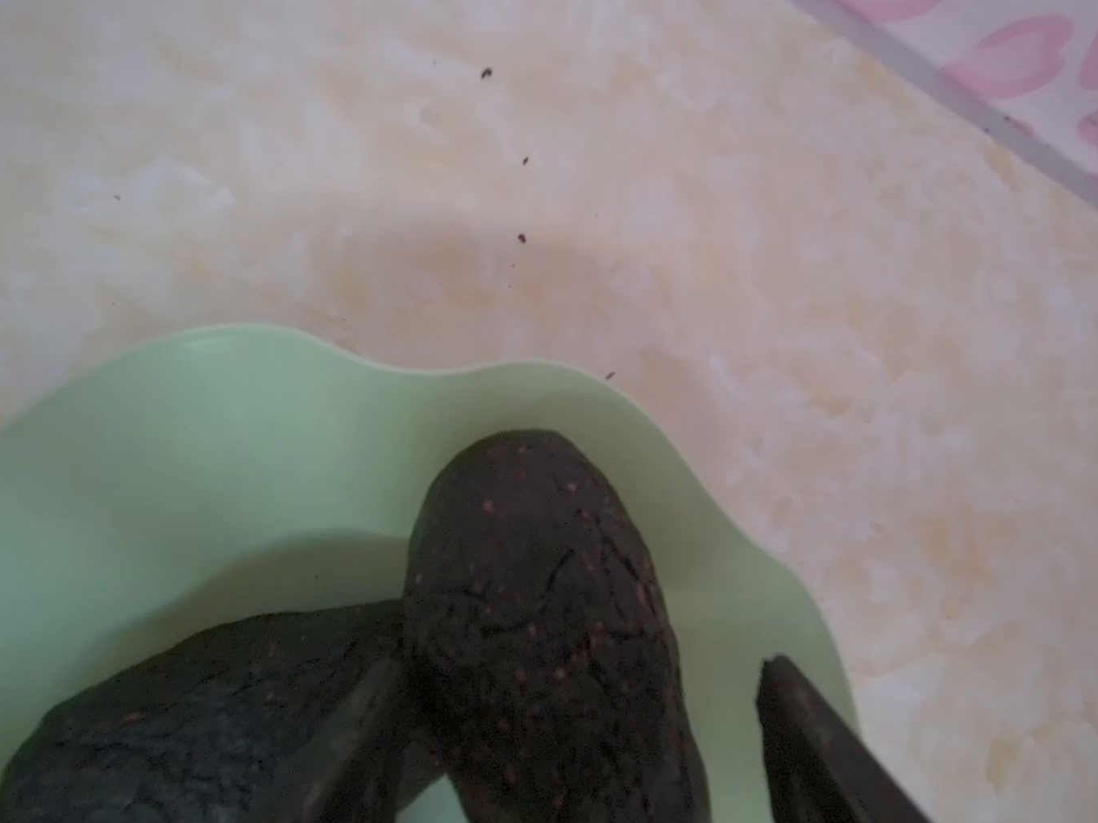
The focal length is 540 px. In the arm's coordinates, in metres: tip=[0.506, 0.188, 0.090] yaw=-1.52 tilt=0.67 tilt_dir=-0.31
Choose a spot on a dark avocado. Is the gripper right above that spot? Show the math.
Dark avocado: at (544, 663)
Where the gripper would land: (573, 688)
Gap right in the picture ≈ -0.007 m
Gap up in the picture ≈ 0.005 m
Picture right, in the arm's axes = (cos(yaw), sin(yaw)) = (cos(-1.52), sin(-1.52)) = (0.051, -0.999)
Picture up, in the arm's axes = (-sin(yaw), cos(yaw)) = (0.999, 0.051)
Move = gap right × picture right + gap up × picture up = -0.007 × (0.051, -0.999) + 0.005 × (0.999, 0.051) = (0.005, 0.007) m
Target = tip + move = (0.506, 0.188) + (0.005, 0.007) = (0.511, 0.195) m
Length of the move = √(0.005² + 0.007²) = 0.009 m
Lined up (within 0.02 m)? 0.009 < 0.02, so yes
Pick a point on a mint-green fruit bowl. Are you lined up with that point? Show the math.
Mint-green fruit bowl: at (205, 488)
Where the gripper would land: (573, 688)
Gap right in the picture ≈ -0.068 m
Gap up in the picture ≈ 0.032 m
Picture right, in the arm's axes = (cos(yaw), sin(yaw)) = (cos(-1.52), sin(-1.52)) = (0.051, -0.999)
Picture up, in the arm's axes = (-sin(yaw), cos(yaw)) = (0.999, 0.051)
Move = gap right × picture right + gap up × picture up = -0.068 × (0.051, -0.999) + 0.032 × (0.999, 0.051) = (0.029, 0.070) m
Target = tip + move = (0.506, 0.188) + (0.029, 0.070) = (0.535, 0.258) m
Length of the move = √(0.029² + 0.070²) = 0.076 m
Lined up (within 0.02 m)? 0.076 ≥ 0.02, so no
